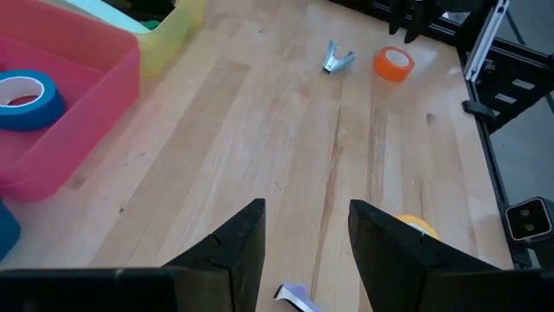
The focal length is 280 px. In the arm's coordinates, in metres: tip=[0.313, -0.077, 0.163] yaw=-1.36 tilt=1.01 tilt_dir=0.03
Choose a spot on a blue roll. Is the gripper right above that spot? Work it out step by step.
Blue roll: at (29, 116)
Spot straight below the gripper: (239, 294)
Offset right in the picture ≈ -0.217 m
Offset up in the picture ≈ 0.143 m
Picture right, in the arm's axes = (cos(yaw), sin(yaw)) = (cos(-1.36), sin(-1.36)) = (0.209, -0.978)
Picture up, in the arm's axes = (-sin(yaw), cos(yaw)) = (0.978, 0.209)
Move = offset right × picture right + offset up × picture up = -0.217 × (0.209, -0.978) + 0.143 × (0.978, 0.209) = (0.095, 0.242) m
Target = tip + move = (0.313, -0.077) + (0.095, 0.242) = (0.408, 0.165) m
Distance to move = √(0.095² + 0.242²) = 0.260 m
Lined up (within 0.02 m)? 0.260 ≥ 0.02, so no
